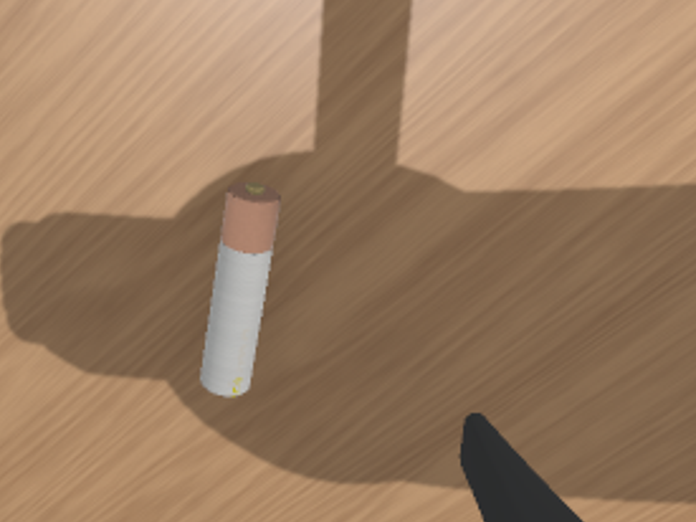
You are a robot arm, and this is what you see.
<question>Work out how far pixel (391, 272) is from the camera's viewpoint. I need it in inches. Answer in JSON.</question>
<answer>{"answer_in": 7.2}</answer>
<question>Work out how far pixel (393, 510) is from the camera's viewpoint. I need it in inches. Answer in JSON.</question>
<answer>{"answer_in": 8.3}</answer>
<question>Work out how far the battery at (239, 287) is from the camera's viewpoint. I need it in inches. Answer in JSON.</question>
<answer>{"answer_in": 6.8}</answer>
<question>Work out how far pixel (487, 307) is from the camera's viewpoint. I need it in inches. Answer in JSON.</question>
<answer>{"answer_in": 7.4}</answer>
<question>Work out how far pixel (633, 391) is from the camera's viewpoint. I need it in inches. Answer in JSON.</question>
<answer>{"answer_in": 7.7}</answer>
<question>Work out how far pixel (342, 138) is from the camera's viewpoint. I need it in inches. Answer in JSON.</question>
<answer>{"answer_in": 6.8}</answer>
<question>How far from the camera would you say pixel (62, 318) is in inches? Answer in JSON.</question>
<answer>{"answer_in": 7.4}</answer>
